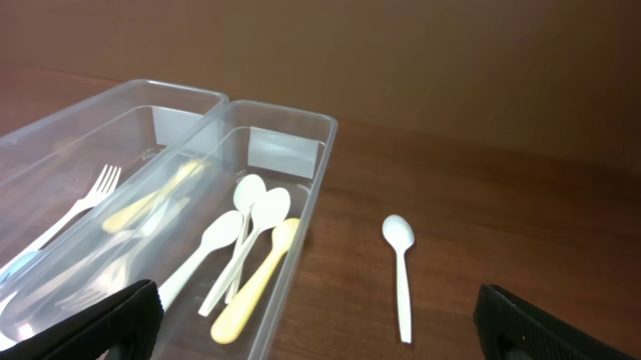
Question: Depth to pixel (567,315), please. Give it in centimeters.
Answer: 31.6 cm

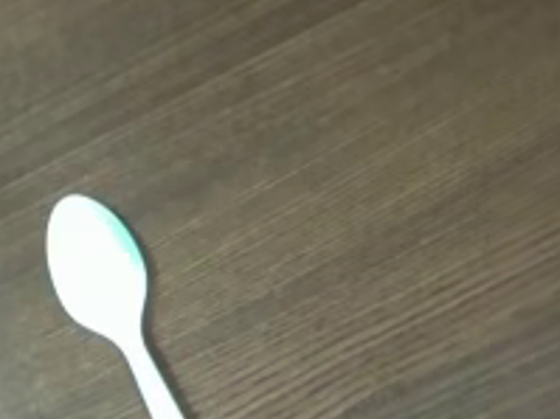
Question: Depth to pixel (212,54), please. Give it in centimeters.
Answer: 38.8 cm

